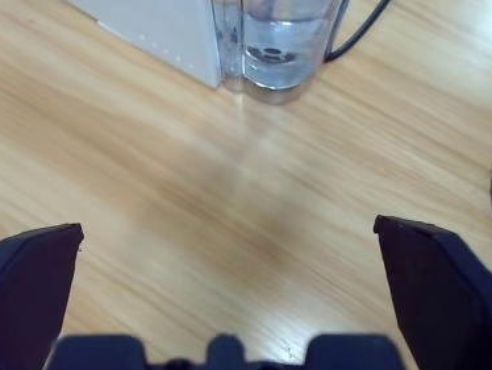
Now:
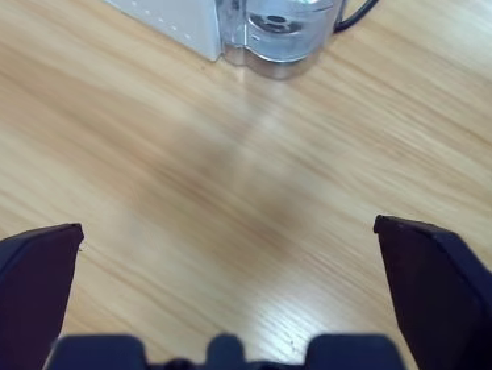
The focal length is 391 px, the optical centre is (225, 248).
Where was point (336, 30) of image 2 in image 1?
[326, 60]
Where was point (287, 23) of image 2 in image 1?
[282, 54]
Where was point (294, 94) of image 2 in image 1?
[288, 117]
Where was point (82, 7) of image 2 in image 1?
[95, 40]
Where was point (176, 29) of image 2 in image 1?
[181, 60]
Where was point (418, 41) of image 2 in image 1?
[403, 69]
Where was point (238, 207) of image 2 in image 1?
[238, 221]
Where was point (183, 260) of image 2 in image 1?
[186, 270]
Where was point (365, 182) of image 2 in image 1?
[356, 197]
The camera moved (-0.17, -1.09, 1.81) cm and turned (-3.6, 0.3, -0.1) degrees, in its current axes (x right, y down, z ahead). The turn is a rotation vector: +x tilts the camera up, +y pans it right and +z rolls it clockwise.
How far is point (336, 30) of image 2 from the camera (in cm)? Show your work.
Same point in image 1: (326, 60)
Lens distortion: small
Corrected for the turn = (326, 60) rotated by (3.6, -0.3, 0.1) degrees = (327, 29)
Parallax in x = 327 - 336 = -9 px, too small to triangulate
Depth: about 29.7 cm
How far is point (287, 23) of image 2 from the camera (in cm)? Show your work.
Same point in image 1: (282, 54)
Lens distortion: small
Corrected for the turn = (282, 54) rotated by (3.6, -0.3, 0.1) degrees = (282, 23)
Parallax in x = 282 - 287 = -5 px, too small to triangulate
Depth: about 23.2 cm
